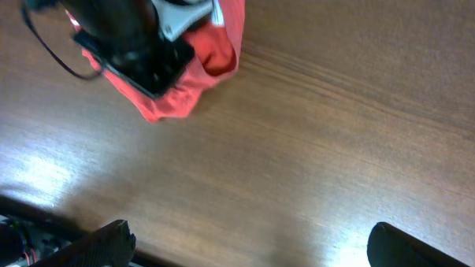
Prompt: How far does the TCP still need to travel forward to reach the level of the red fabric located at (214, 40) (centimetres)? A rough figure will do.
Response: 25 centimetres

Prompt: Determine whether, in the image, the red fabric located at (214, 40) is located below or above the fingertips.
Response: above

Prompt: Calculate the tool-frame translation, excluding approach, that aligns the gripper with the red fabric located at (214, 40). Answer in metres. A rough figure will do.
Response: left: 0.04 metres; up: 0.05 metres

